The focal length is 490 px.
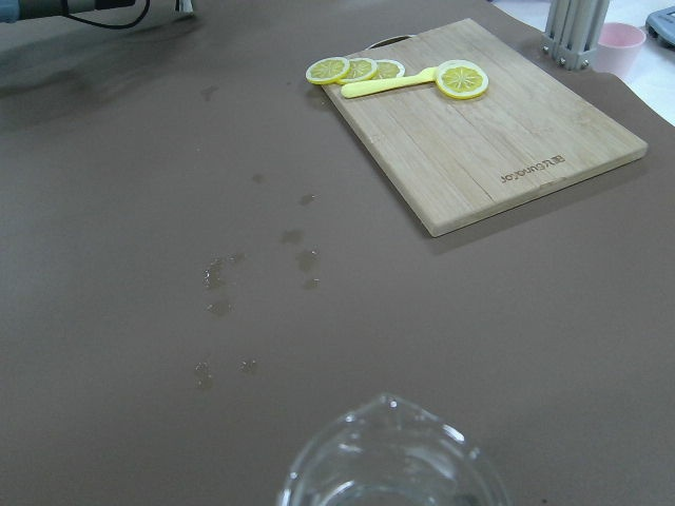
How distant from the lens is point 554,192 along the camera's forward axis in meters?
0.474

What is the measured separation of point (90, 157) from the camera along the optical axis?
1.937 feet

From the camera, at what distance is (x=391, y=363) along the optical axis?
14.77 inches

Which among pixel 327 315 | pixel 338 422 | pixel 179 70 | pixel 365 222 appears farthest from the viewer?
pixel 179 70

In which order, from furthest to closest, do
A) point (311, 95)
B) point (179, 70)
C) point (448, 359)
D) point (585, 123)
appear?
point (179, 70), point (311, 95), point (585, 123), point (448, 359)

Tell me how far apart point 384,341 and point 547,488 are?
148mm

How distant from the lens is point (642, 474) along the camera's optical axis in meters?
0.308

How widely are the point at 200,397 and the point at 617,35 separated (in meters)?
0.753

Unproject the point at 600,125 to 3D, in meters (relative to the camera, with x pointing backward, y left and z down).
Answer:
(-0.505, -0.272, -0.131)

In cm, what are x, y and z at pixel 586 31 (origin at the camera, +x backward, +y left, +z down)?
(-55.8, -28.5, -25.3)

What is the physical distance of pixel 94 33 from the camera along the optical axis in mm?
823

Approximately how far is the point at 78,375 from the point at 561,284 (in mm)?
404

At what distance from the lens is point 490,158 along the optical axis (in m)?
0.490

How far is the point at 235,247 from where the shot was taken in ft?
1.544

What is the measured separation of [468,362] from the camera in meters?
0.369

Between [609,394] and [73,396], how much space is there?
40.2cm

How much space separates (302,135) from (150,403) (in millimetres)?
340

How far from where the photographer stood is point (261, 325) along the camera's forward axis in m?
0.410

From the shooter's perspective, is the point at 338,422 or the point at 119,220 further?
the point at 119,220

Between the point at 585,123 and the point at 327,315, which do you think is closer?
the point at 327,315

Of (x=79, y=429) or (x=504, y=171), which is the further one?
(x=504, y=171)

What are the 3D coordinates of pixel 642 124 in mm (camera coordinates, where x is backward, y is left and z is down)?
(-522, -326, -136)

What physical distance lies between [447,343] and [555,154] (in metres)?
0.236
